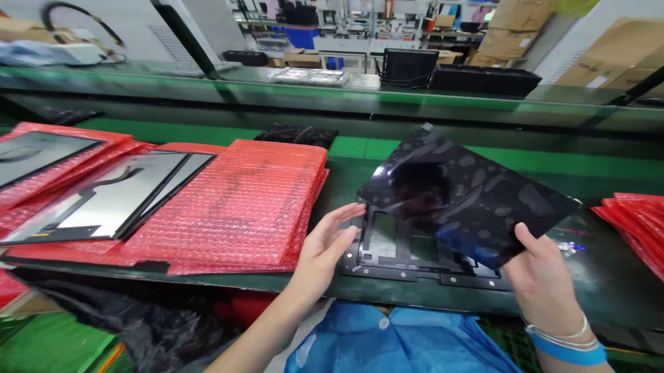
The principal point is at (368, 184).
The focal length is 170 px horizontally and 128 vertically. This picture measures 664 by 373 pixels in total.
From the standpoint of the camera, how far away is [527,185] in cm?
21.5

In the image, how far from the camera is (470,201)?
229 mm

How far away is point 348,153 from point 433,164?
309 mm

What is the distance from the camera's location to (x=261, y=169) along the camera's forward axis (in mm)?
310

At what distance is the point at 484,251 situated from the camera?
233 mm

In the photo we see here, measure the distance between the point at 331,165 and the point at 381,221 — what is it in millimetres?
223

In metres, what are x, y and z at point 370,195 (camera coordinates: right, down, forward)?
(0.003, 0.021, 0.252)

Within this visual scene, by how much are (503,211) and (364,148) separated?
1.310 feet

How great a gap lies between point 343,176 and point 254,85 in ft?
3.099

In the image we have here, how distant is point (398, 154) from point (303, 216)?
20.0cm

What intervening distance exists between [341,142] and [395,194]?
0.368 m

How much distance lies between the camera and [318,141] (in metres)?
0.520

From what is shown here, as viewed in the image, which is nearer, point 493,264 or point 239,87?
point 493,264

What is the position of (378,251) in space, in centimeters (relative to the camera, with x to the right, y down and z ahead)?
(1.9, 16.0, 31.4)

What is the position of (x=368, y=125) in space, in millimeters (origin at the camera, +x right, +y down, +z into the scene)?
(2, -288, 625)

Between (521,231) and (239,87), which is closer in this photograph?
(521,231)

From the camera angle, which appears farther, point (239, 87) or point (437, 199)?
point (239, 87)

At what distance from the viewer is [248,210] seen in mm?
256

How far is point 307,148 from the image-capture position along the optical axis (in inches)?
14.19

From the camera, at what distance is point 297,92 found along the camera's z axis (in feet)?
2.776

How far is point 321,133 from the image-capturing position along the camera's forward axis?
55.3cm
